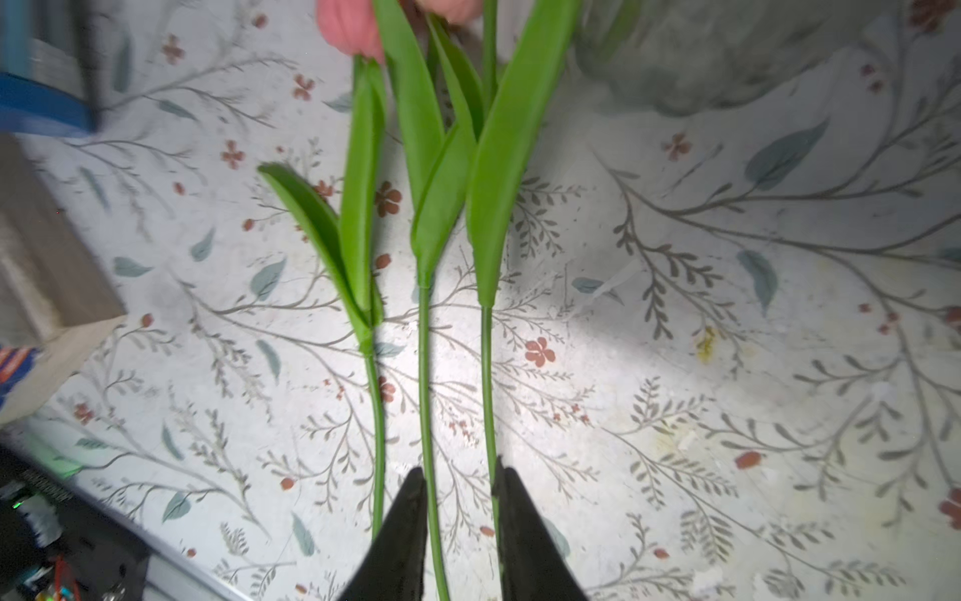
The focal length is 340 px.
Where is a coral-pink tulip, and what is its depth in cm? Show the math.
Position in the image: (342, 30)
Opposite edges: (320, 31), (378, 31)
Size in pixels = 378 - 320 = 58 px
Physical size: about 2.4 cm
Distance from the camera = focal length * physical size / size in pixels = 340 * 2.4 / 58 = 14.1 cm
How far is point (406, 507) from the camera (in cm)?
7.7
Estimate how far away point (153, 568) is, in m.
0.25
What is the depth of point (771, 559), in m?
0.15
